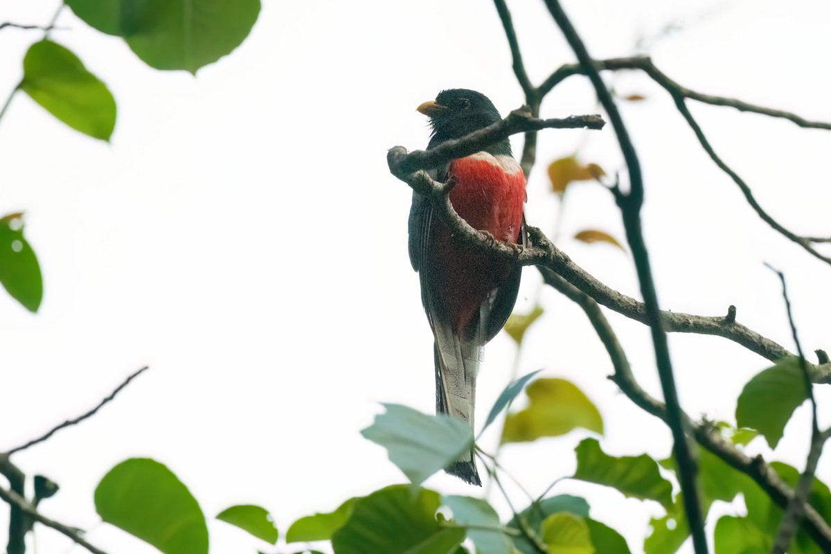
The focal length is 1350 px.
distance from the perched bird at pixel x=462, y=269 to the tree branch at pixel x=590, y=282 is roughly 29.4 centimeters
In this image, the depth of the spot at pixel x=443, y=452 is roughly 54.6 centimeters.
In this image, the depth of the perched bird at pixel x=462, y=269 is roughly 118.0 centimeters.
Along the camera's viewing axis, the tree branch at pixel x=590, y=282 is 89.6 centimeters out.
Looking through the camera, the spot at pixel x=465, y=275 is about 118.2 centimeters away.
The spot at pixel x=441, y=311 appears at a camera distance of 119.6 centimeters.
Seen from the camera, the spot at pixel x=478, y=183 lies at a depth of 115.0 centimeters.
From the spot at pixel x=443, y=452 to the spot at pixel x=478, y=183 it is 62.3 centimeters.
